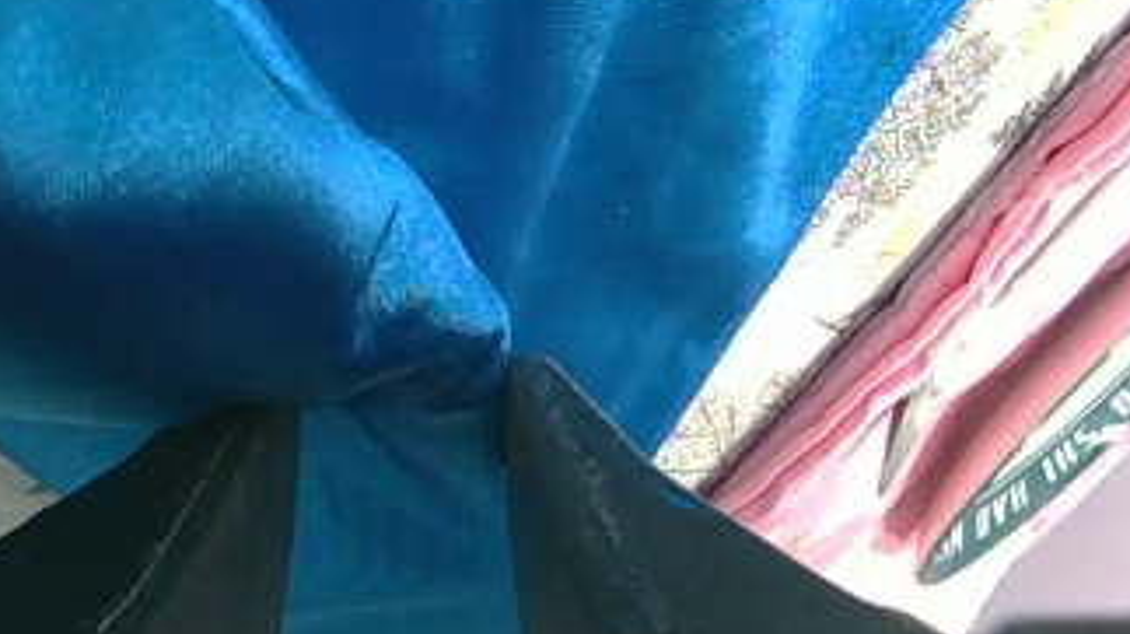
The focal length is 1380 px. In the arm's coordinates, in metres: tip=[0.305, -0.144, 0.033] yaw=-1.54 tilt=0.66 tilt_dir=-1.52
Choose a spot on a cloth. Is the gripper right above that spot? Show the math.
Cloth: at (78, 85)
Going straight down, the gripper lands at: (393, 378)
Error right in the image ≈ -0.025 m
Error up in the image ≈ 0.057 m
Image right, in the arm's axes = (cos(yaw), sin(yaw)) = (cos(-1.54), sin(-1.54)) = (0.031, -1.000)
Image up, in the arm's axes = (-sin(yaw), cos(yaw)) = (1.000, 0.031)
Move = error right · image right + error up · image up = -0.025 · (0.031, -1.000) + 0.057 · (1.000, 0.031) = (0.056, 0.027) m
New position = tip + move = (0.305, -0.144) + (0.056, 0.027) = (0.361, -0.117) m
Length of the move = √(0.056² + 0.027²) = 0.062 m
Lined up (within 0.02 m)? 0.062 ≥ 0.02, so no
